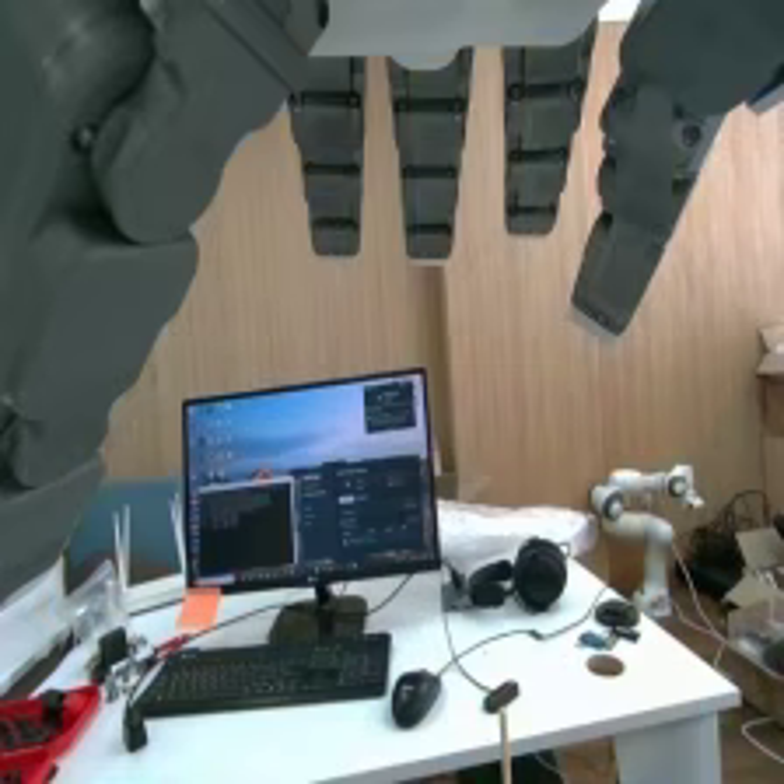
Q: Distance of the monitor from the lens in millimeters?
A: ~1023mm
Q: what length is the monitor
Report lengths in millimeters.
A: ~527mm
